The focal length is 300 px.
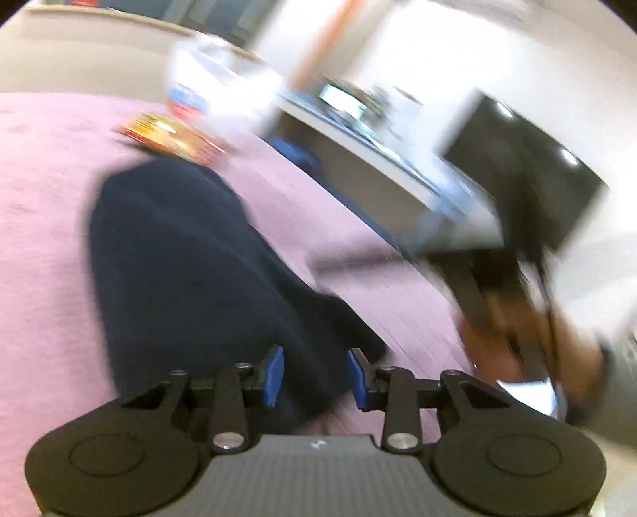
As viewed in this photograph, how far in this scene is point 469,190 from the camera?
61.37 inches

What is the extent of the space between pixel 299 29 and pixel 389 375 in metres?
2.258

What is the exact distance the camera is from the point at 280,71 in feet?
5.535

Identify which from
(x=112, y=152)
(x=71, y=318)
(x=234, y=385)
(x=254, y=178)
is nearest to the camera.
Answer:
(x=234, y=385)

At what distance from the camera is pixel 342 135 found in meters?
1.445

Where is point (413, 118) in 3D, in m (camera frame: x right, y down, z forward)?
(0.650, -1.082, 1.678)

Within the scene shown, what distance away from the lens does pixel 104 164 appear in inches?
15.75

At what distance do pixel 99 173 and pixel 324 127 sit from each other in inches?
54.88

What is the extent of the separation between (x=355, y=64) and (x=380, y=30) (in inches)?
15.33

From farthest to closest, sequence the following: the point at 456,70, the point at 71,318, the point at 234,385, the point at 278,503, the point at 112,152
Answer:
1. the point at 456,70
2. the point at 112,152
3. the point at 71,318
4. the point at 234,385
5. the point at 278,503

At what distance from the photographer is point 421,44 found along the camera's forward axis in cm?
150.9

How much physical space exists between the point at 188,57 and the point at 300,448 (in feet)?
3.348

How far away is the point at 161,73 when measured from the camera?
1.210 metres

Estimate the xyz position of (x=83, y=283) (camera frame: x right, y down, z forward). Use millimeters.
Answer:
(-227, 2, 224)

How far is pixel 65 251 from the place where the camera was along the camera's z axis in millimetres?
236

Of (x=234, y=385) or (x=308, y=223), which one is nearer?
(x=234, y=385)

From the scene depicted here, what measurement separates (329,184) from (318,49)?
104.7 centimetres

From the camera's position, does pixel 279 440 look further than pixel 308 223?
No

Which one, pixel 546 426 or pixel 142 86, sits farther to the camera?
pixel 142 86

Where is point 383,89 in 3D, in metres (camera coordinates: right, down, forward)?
(0.479, -1.360, 1.741)

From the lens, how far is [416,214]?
5.767 feet

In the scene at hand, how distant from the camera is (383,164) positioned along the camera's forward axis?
1325mm

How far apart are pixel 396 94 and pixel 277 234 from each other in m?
1.831
